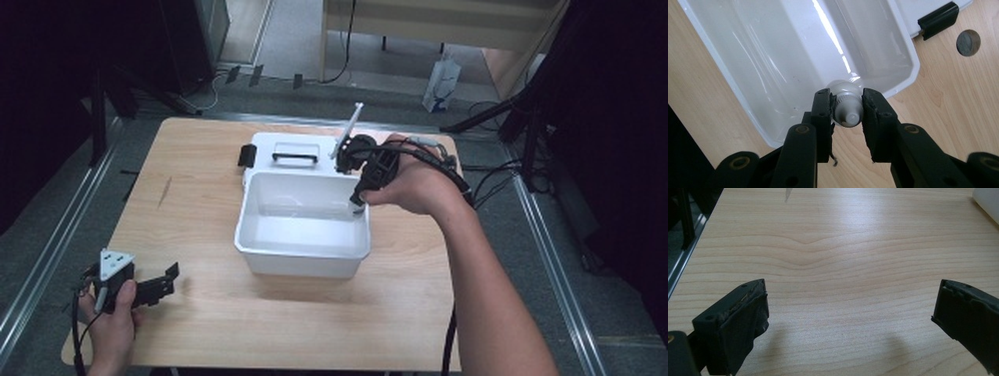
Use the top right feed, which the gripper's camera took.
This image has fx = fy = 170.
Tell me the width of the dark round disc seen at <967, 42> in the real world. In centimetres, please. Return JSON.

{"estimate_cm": 5.0}

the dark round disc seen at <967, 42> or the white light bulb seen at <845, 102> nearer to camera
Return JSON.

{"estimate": "white light bulb"}

